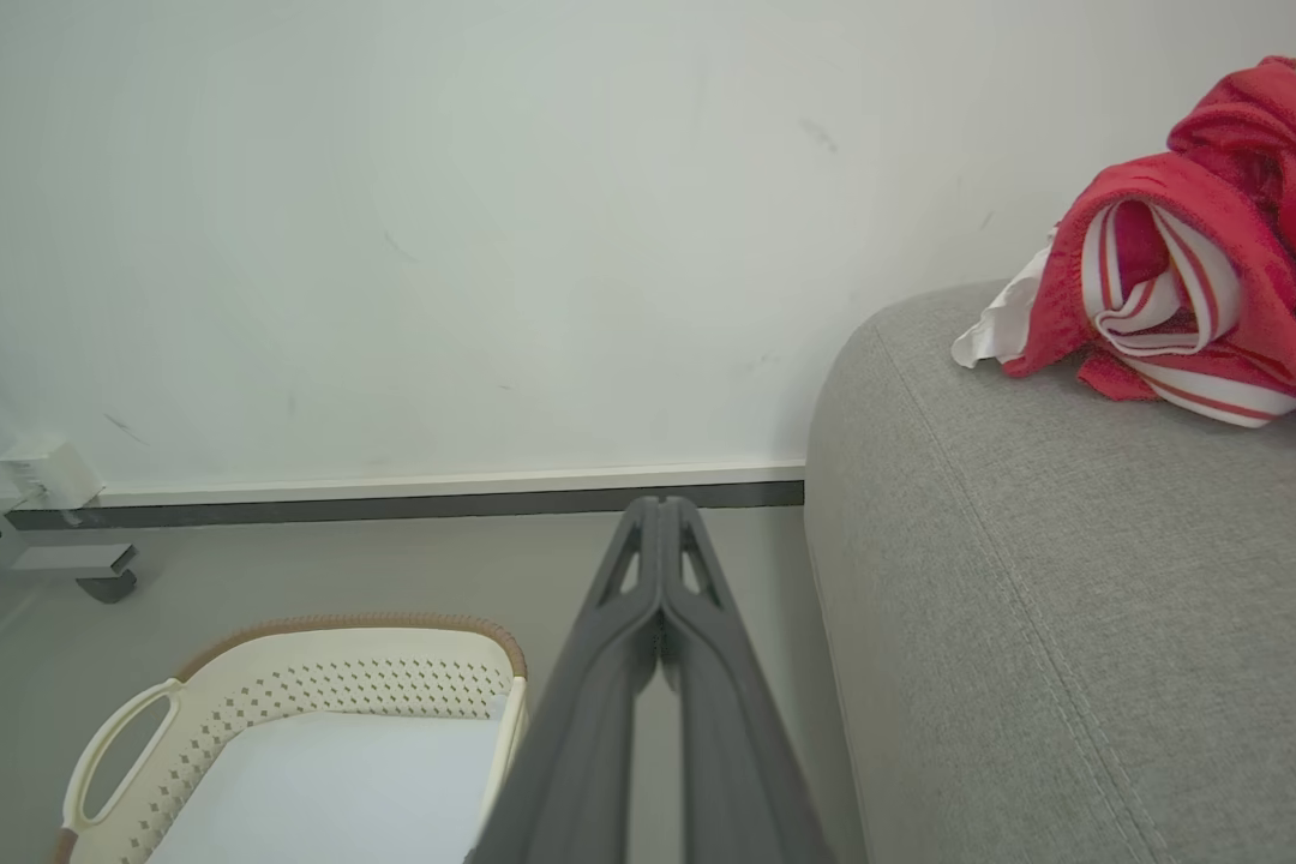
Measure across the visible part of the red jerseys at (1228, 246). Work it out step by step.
Real size ≈ 15.3 cm
Edges: (1193, 411), (1270, 58)
Size in the image = √((1270 - 1193)² + (411 - 58)²) = 361 px
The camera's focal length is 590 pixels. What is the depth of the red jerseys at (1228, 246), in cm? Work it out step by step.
Depth = focal length · real size / size in the image = 590 · 15.3 / 361 = 25.0 cm
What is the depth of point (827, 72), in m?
0.485
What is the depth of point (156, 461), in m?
0.797
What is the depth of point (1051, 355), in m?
0.306
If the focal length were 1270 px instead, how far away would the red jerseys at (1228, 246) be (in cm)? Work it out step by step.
Depth = focal length · real size / size in the image = 1270 · 15.3 / 361 = 53.8 cm
